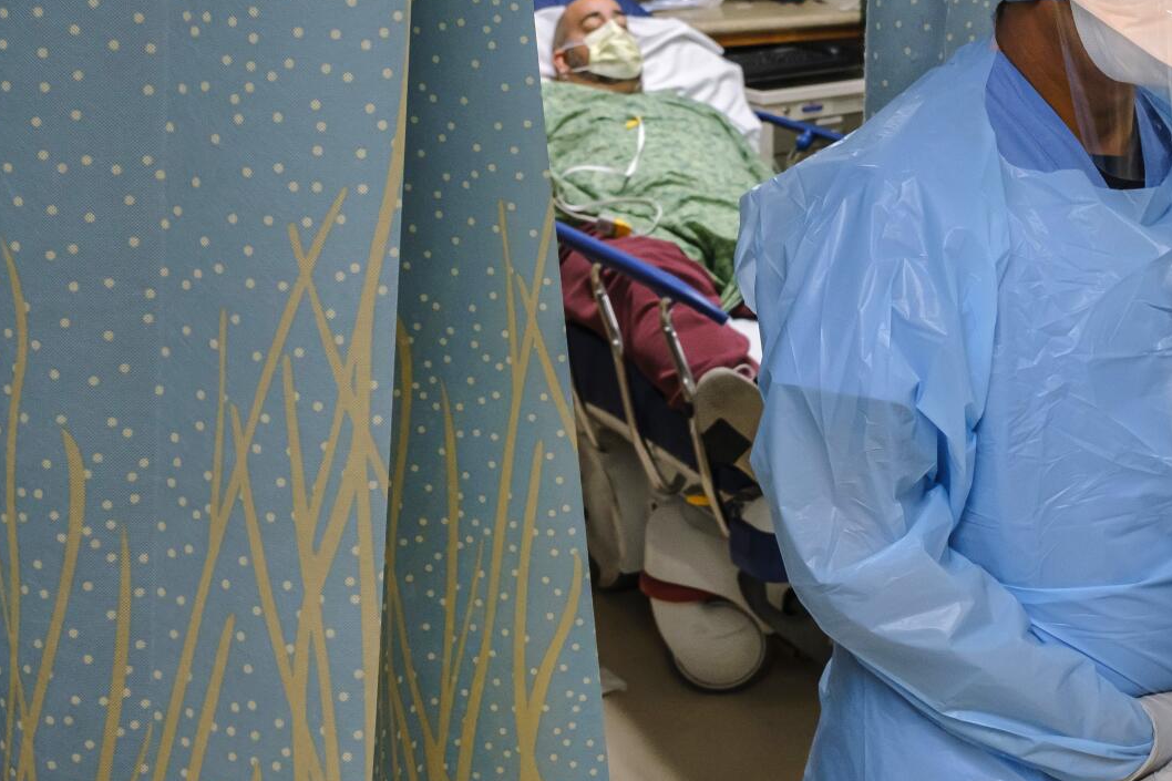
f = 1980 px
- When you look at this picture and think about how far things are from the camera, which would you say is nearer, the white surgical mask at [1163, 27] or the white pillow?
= white surgical mask
